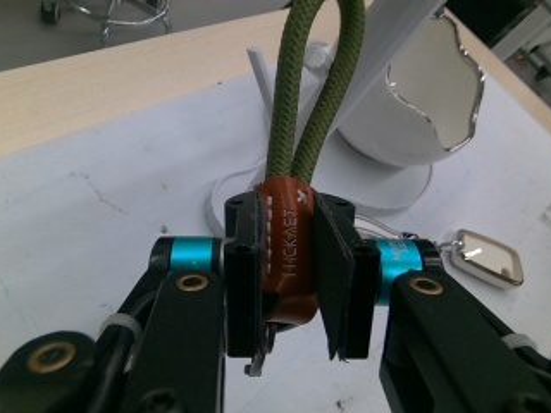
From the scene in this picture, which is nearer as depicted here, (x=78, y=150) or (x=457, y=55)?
(x=78, y=150)

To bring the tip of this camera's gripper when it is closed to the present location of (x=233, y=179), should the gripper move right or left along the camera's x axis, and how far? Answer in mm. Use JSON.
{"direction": "left", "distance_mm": 32}

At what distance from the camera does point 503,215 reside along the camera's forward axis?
400 mm

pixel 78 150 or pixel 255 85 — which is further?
pixel 255 85

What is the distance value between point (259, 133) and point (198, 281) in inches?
9.86

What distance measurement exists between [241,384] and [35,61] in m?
1.097

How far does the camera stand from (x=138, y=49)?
1.074ft

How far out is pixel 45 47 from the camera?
98.9 cm

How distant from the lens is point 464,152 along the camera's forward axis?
0.429 metres

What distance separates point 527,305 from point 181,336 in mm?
383

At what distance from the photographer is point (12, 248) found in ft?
0.640

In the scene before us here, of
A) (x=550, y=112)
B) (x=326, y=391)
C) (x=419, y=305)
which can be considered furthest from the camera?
(x=550, y=112)

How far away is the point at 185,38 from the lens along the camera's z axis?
35.7 centimetres

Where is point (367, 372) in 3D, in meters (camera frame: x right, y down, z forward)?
(0.060, 0.109, 0.249)

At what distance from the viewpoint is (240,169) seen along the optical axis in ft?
0.933

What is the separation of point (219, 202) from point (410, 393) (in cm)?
19.3

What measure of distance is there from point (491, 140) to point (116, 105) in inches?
16.77

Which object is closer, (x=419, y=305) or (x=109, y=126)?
(x=419, y=305)

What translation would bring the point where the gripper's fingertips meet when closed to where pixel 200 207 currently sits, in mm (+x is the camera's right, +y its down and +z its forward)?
(-54, -6, 142)

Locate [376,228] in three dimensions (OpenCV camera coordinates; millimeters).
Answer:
(77, 17, 294)

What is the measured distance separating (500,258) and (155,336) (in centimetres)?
35.7

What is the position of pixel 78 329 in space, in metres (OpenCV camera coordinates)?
(-0.105, 0.066, 0.191)

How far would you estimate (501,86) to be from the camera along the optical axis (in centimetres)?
54.4

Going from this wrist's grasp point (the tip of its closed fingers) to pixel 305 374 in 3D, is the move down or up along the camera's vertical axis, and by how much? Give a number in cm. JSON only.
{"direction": "down", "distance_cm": 9.7}

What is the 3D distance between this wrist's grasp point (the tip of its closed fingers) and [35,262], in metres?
0.161

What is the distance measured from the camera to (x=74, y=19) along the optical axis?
1.074m

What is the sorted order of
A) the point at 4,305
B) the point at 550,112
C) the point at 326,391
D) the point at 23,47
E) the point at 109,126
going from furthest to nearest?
1. the point at 23,47
2. the point at 550,112
3. the point at 109,126
4. the point at 326,391
5. the point at 4,305
